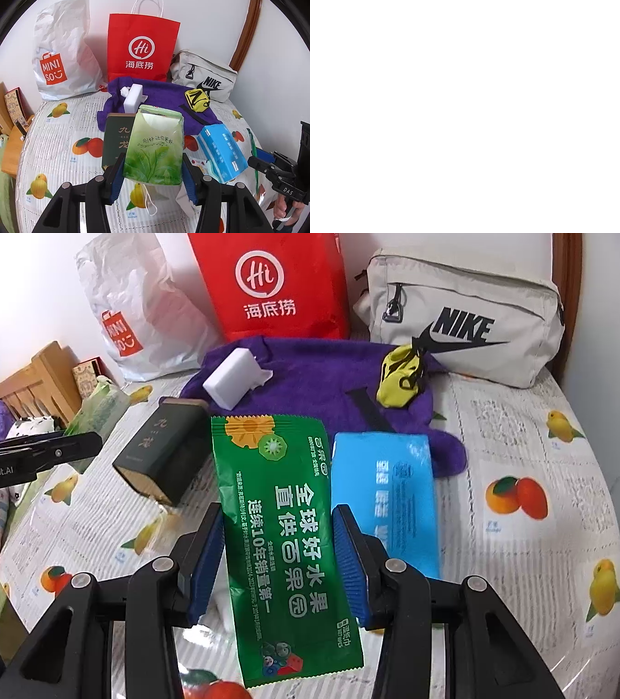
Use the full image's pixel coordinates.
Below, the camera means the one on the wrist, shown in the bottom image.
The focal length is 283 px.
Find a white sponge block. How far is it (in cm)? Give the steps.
Location: (234, 381)
Edge pixels: (220, 364), (248, 391)
Size in pixels = sqrt((248 - 220)^2 + (391 - 364)^2) = 39 px
Real size ≈ 5.7 cm
Distance from the camera = focal length * real size / size in pixels = 283 * 5.7 / 39 = 41.4 cm
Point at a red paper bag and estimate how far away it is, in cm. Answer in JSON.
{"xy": [274, 278], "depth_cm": 40.0}
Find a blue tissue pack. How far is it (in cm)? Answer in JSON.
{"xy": [388, 494], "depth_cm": 19.5}
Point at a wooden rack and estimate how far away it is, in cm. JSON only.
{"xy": [39, 383], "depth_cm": 82.2}
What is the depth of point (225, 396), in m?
0.388
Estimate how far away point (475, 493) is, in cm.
23.1
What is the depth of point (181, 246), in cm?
49.3
